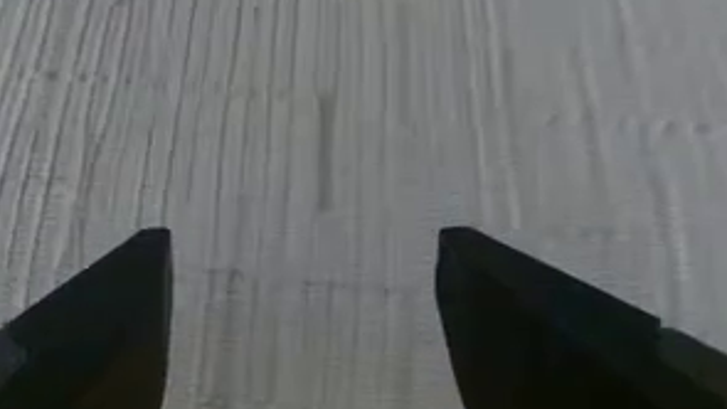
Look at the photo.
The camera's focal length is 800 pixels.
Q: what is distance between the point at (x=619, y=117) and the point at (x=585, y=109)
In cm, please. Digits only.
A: 0.8
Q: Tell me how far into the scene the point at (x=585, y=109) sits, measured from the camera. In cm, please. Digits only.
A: 18.0
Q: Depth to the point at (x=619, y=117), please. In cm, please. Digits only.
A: 18.1
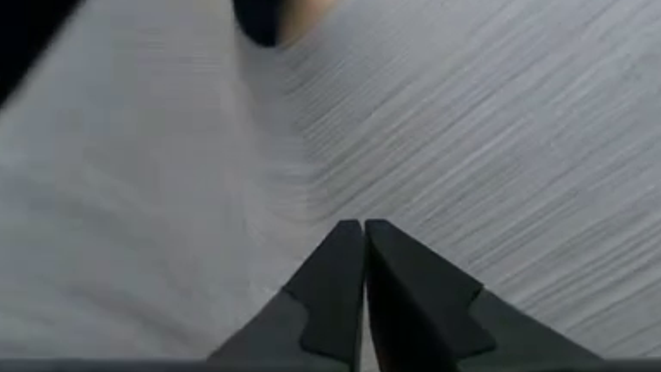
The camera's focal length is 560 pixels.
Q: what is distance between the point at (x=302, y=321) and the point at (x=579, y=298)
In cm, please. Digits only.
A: 10.8
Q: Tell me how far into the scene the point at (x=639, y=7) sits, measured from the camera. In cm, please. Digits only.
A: 17.5
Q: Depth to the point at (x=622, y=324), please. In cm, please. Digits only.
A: 13.9
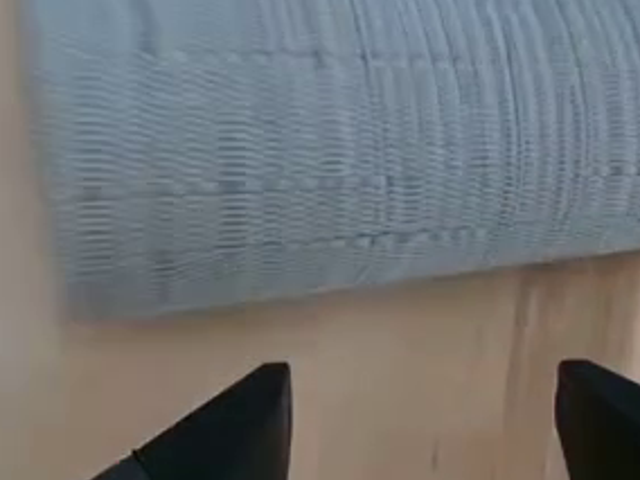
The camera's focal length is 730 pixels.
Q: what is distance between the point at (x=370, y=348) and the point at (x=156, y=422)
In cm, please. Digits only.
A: 4.7
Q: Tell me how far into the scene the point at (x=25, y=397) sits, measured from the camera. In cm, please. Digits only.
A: 13.4
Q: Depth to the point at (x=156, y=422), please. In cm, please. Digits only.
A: 14.1
